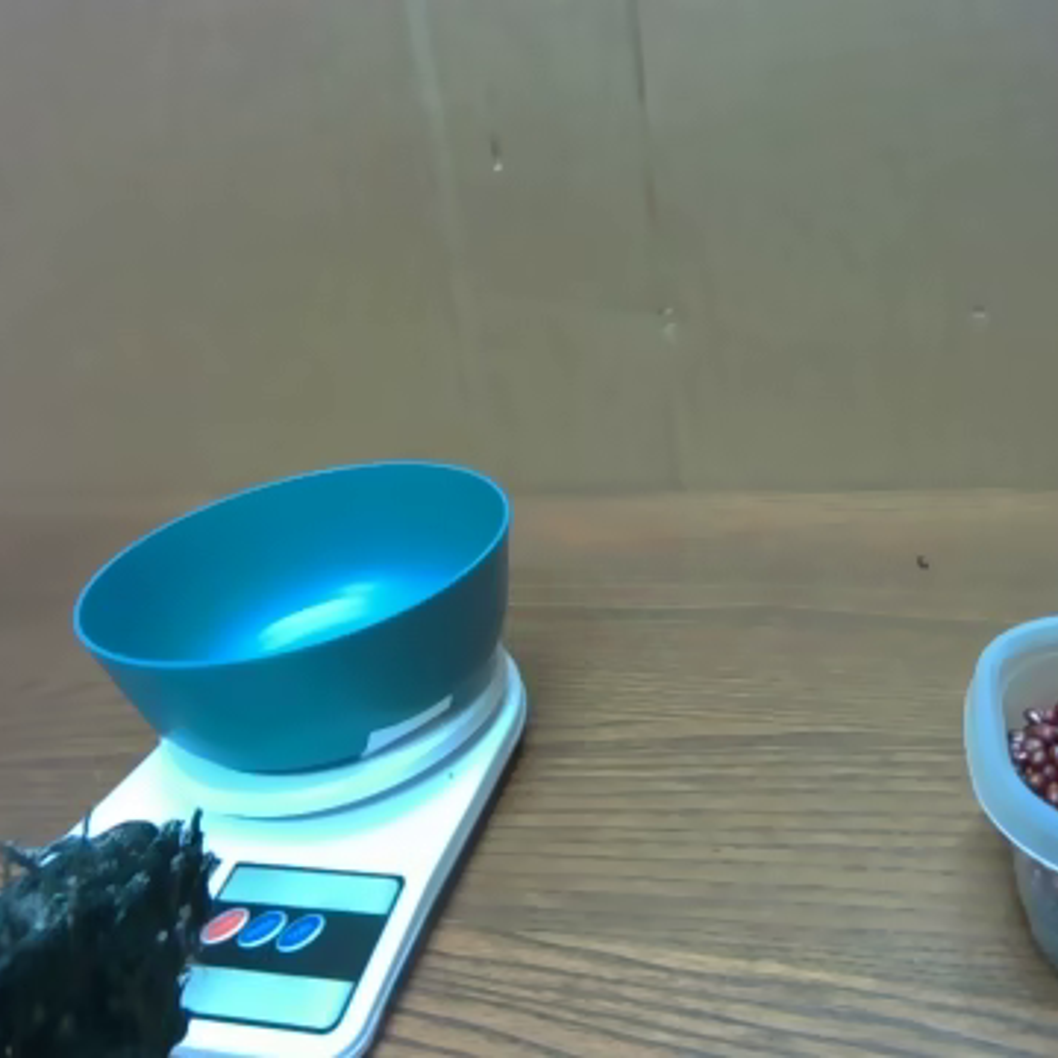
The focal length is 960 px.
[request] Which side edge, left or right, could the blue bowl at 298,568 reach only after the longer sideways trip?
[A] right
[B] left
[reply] A
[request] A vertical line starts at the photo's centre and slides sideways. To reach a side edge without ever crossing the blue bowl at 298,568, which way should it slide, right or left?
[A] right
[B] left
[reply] A
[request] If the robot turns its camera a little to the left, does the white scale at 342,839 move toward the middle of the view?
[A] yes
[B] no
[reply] A
